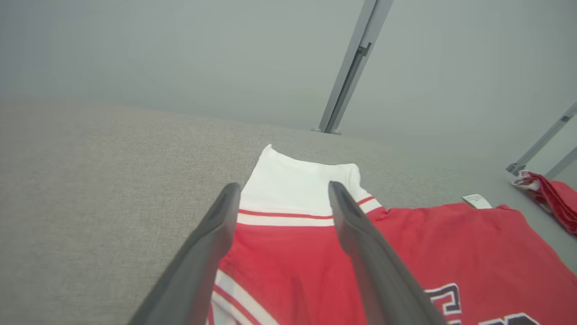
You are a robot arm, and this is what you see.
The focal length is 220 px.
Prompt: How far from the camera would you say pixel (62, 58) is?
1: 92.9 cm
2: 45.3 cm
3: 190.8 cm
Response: 2: 45.3 cm

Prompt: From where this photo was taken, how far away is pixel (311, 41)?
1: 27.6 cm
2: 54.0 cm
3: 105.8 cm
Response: 2: 54.0 cm

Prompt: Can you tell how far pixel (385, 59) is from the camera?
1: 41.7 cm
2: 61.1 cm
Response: 2: 61.1 cm

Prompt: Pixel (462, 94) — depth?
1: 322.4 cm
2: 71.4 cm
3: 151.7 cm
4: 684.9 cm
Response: 2: 71.4 cm

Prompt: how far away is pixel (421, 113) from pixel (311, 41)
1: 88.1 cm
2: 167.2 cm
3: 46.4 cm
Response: 3: 46.4 cm

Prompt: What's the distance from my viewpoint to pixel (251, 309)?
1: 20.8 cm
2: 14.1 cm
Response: 2: 14.1 cm

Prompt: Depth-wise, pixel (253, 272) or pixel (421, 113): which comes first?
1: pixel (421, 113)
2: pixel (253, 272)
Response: 2: pixel (253, 272)

